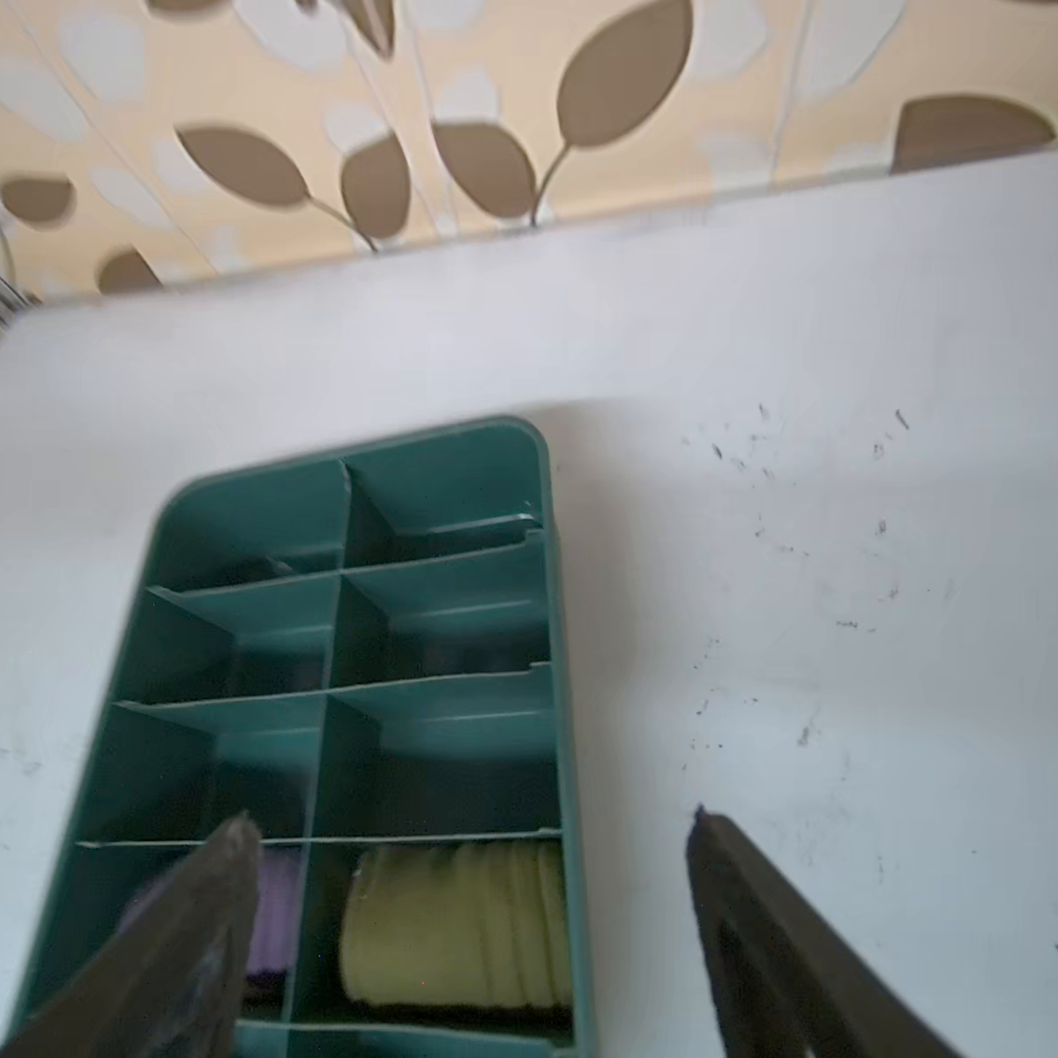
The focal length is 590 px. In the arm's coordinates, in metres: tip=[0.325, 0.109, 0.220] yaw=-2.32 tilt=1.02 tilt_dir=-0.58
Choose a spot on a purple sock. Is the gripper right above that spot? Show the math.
Purple sock: pixel (276, 914)
Going straight down, the gripper lands at: (573, 870)
Gap right in the picture ≈ -0.018 m
Gap up in the picture ≈ -0.007 m
Picture right, in the arm's axes = (cos(yaw), sin(yaw)) = (cos(-2.32), sin(-2.32)) = (-0.681, -0.732)
Picture up, in the arm's axes = (-sin(yaw), cos(yaw)) = (0.732, -0.681)
Move = gap right × picture right + gap up × picture up = -0.018 × (-0.681, -0.732) + (-0.007) × (0.732, -0.681) = (0.007, 0.018) m
Goal = tip + move = (0.325, 0.109) + (0.007, 0.018) = (0.332, 0.127) m
Distance to move = √(0.007² + 0.018²) = 0.019 m
Lined up (within 0.02 m)? 0.019 < 0.02, so yes
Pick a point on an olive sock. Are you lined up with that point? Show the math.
Olive sock: pixel (452, 923)
Going straight down, the gripper lands at: (573, 870)
Gap right in the picture ≈ -0.049 m
Gap up in the picture ≈ -0.017 m
Picture right, in the arm's axes = (cos(yaw), sin(yaw)) = (cos(-2.32), sin(-2.32)) = (-0.681, -0.732)
Picture up, in the arm's axes = (-sin(yaw), cos(yaw)) = (0.732, -0.681)
Move = gap right × picture right + gap up × picture up = -0.049 × (-0.681, -0.732) + (-0.017) × (0.732, -0.681) = (0.021, 0.047) m
Goal = tip + move = (0.325, 0.109) + (0.021, 0.047) = (0.346, 0.156) m
Distance to move = √(0.021² + 0.047²) = 0.051 m
Lined up (within 0.02 m)? 0.051 ≥ 0.02, so no
